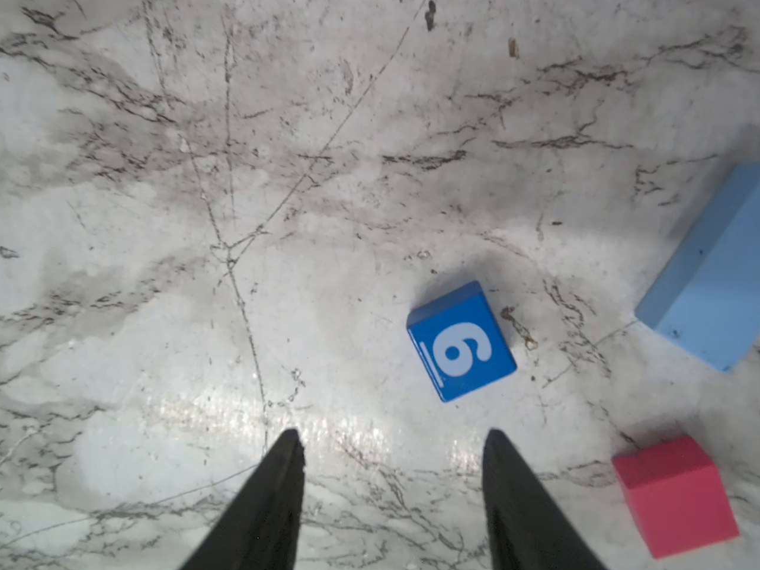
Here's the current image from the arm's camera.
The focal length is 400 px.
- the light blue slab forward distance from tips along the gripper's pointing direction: 4.5 centimeters
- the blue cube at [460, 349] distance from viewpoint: 13.9 centimeters
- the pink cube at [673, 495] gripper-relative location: right 9.9 centimeters, down 5.4 centimeters, forward 2.2 centimeters
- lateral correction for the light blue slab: right
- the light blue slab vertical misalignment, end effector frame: up 2.1 centimeters
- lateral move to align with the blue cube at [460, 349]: right 2.4 centimeters
